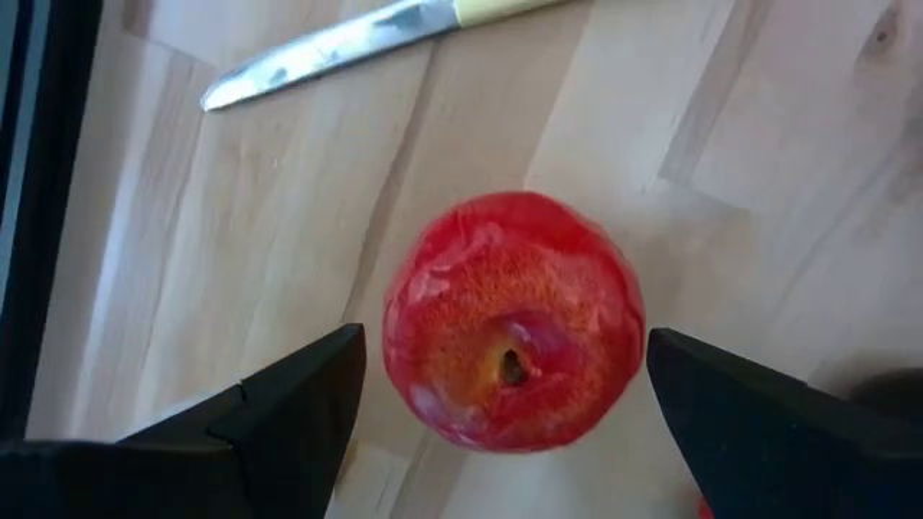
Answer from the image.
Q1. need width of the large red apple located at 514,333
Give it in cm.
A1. I'd estimate 6.6 cm.

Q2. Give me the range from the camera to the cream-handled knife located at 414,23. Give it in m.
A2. Depth: 0.169 m.

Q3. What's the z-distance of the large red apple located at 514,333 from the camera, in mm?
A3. I'd estimate 116 mm.

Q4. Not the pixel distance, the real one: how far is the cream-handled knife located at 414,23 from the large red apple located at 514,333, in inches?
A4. My estimate is 4.8 in.

